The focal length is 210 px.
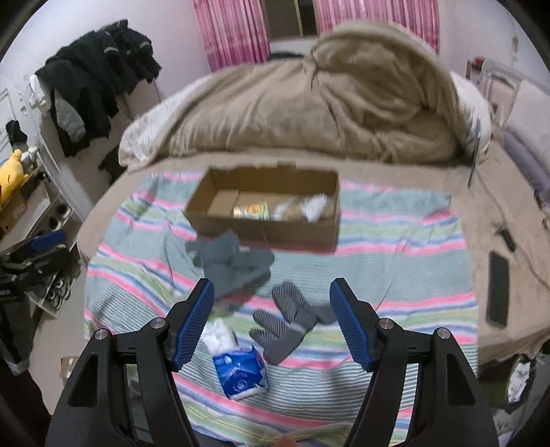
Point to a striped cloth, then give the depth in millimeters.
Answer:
(395, 247), 296 millimeters

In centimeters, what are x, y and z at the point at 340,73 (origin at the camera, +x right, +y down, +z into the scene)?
(18.8, -41.3, 44.6)

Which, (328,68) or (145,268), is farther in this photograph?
(328,68)

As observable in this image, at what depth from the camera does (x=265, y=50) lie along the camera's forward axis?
2034mm

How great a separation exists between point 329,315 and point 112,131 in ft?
6.867

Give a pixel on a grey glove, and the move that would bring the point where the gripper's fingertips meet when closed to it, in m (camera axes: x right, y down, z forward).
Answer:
(230, 261), offset (-0.063, 0.017, 0.181)

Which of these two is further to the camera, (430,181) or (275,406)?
(430,181)

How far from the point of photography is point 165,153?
27.25 inches

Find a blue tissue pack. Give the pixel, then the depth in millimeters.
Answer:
(239, 367), 220 millimeters

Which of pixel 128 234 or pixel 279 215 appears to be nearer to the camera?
pixel 279 215

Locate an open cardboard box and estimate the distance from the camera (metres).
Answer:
(264, 230), 0.326 metres

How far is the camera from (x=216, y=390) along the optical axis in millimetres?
229

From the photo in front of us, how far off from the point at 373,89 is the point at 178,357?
59.7cm

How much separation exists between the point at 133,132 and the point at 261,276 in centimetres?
87.2

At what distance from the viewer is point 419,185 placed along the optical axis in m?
0.436

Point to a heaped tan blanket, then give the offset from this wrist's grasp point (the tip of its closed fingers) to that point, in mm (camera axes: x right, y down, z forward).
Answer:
[316,103], offset (115, -358, 356)

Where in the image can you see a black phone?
[498,289]

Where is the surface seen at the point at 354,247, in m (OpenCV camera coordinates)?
(0.128, 0.034, 0.312)

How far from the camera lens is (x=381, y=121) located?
0.452 meters

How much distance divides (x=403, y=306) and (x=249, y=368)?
227 mm

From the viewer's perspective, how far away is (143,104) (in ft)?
4.750

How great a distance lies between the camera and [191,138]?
0.625 metres

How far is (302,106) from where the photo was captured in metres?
0.493
